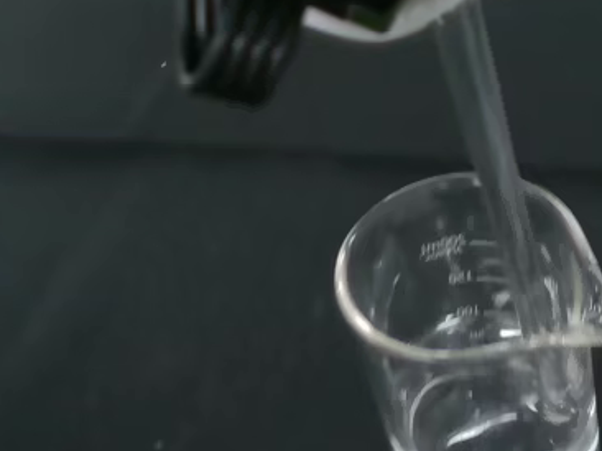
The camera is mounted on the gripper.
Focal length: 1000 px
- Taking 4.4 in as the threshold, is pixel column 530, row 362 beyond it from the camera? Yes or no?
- yes
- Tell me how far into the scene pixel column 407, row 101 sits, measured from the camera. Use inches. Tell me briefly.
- About 18.4 in.
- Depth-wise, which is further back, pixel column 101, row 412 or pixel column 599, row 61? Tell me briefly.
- Farther: pixel column 599, row 61
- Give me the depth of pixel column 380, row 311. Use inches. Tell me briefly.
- It's 11.6 in away.
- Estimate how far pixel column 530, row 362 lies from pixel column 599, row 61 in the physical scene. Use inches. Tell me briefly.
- Around 9.5 in, point to point.
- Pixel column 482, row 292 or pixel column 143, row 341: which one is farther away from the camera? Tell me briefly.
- Pixel column 143, row 341.
